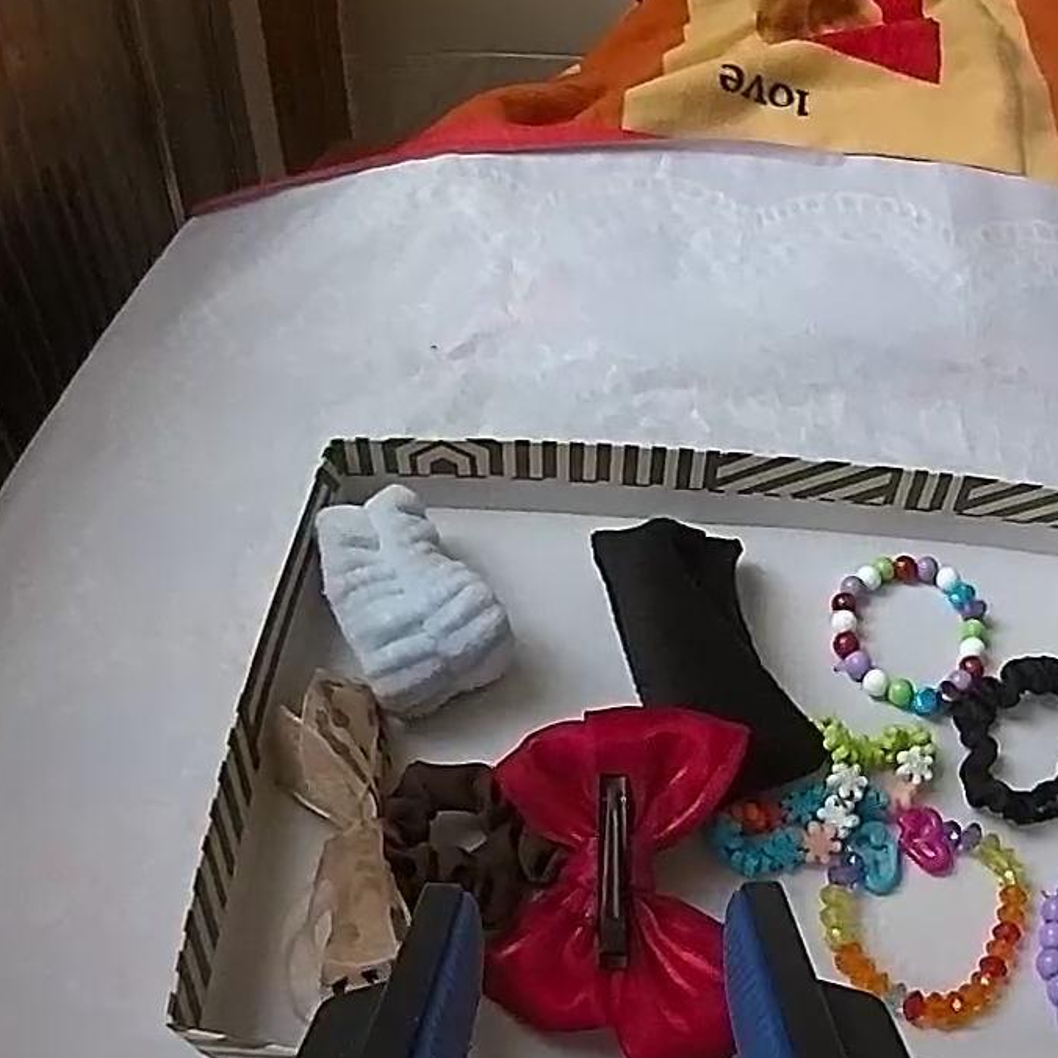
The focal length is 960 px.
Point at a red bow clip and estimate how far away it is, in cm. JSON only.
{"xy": [592, 952], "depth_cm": 24.9}
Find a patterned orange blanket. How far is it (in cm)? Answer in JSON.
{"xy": [905, 13], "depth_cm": 51.8}
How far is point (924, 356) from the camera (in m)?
0.423
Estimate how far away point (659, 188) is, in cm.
45.1
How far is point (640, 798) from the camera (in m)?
0.270
